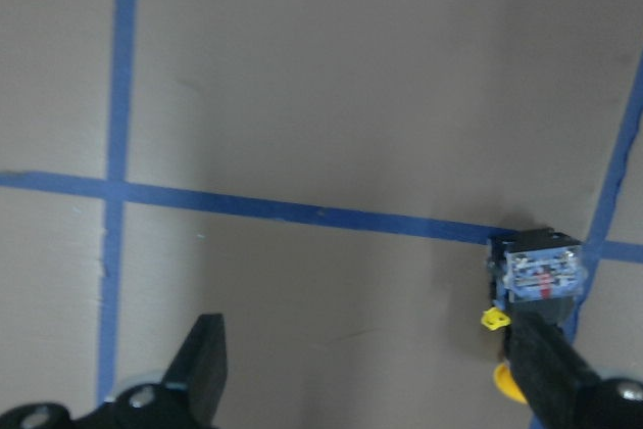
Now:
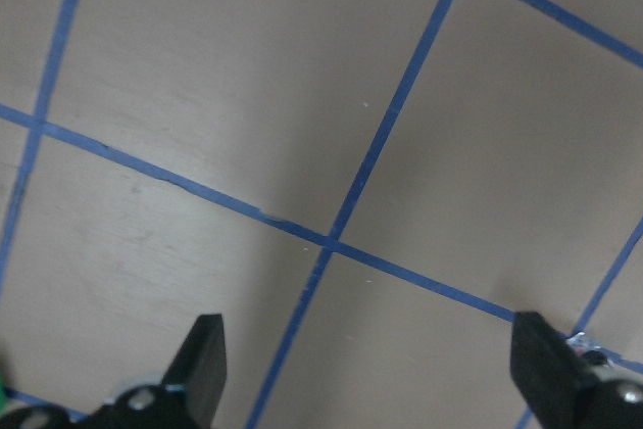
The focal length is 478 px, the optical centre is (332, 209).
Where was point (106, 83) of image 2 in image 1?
out of view
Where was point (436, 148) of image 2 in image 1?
out of view
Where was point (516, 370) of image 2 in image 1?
on the gripper
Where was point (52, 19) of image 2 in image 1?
out of view
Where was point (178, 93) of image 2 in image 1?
out of view
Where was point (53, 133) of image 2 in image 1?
out of view
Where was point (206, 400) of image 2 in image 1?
on the gripper
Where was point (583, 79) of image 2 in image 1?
out of view
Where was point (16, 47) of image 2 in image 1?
out of view
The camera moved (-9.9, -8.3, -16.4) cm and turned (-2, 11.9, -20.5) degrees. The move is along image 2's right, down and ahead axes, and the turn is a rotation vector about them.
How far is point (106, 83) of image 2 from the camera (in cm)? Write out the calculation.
In image 1: out of view, so can't triangulate
Depth ≈ 31.9 cm
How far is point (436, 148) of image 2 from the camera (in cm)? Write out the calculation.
In image 1: out of view, so can't triangulate
Depth ≈ 35.9 cm
